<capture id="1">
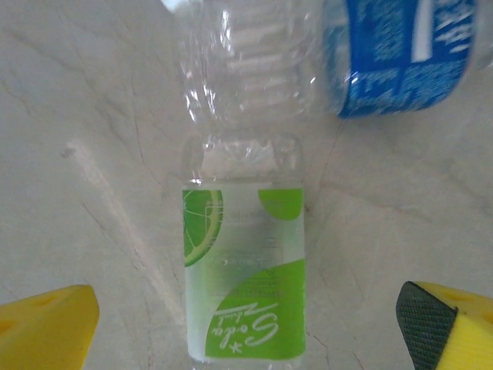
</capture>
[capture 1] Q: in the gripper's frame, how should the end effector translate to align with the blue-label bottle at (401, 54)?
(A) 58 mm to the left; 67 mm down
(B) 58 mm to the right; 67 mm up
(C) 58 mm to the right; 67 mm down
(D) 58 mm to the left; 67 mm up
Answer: B
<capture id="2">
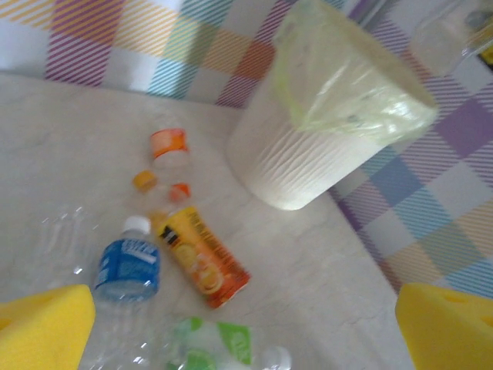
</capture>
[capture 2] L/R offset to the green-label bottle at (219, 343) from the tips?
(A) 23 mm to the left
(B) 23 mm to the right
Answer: A
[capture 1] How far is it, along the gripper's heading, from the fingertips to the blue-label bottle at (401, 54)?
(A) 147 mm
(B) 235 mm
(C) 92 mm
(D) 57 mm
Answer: D
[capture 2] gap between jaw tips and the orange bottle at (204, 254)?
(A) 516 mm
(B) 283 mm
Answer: B
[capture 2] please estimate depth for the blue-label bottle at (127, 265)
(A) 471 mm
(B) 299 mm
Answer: B
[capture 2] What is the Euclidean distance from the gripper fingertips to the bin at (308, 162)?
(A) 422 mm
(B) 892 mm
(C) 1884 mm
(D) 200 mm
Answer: A
